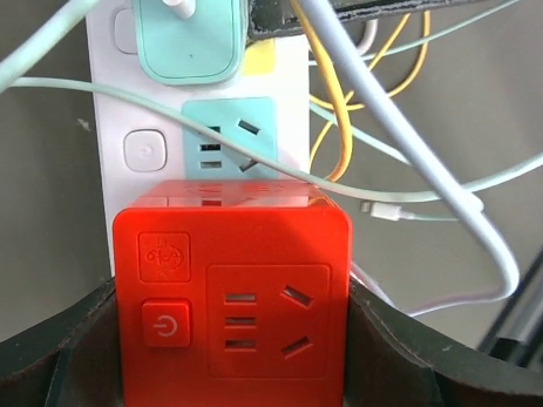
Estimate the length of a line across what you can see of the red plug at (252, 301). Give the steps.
Real span ≈ 5.7 cm
Opposite edges: (119, 301), (347, 301)
Apparent span = 347 - 119 = 228 px
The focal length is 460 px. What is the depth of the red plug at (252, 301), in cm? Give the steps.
Depth = focal length * real span / apparent span = 460 * 5.7 / 228 = 11.5 cm
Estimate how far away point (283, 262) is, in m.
0.112
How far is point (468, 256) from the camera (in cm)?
34.4
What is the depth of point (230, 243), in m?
0.112
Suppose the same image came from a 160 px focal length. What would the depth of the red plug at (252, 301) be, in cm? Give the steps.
Depth = focal length * real span / apparent span = 160 * 5.7 / 228 = 4.0 cm
